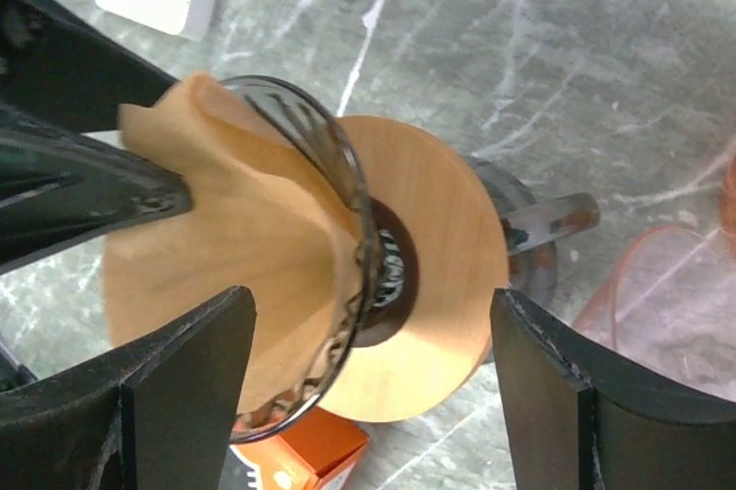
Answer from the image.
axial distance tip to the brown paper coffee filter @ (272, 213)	2.1 cm
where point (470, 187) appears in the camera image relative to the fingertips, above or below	above
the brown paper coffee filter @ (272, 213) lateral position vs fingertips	2.7 cm left
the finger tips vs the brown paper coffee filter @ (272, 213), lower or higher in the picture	lower
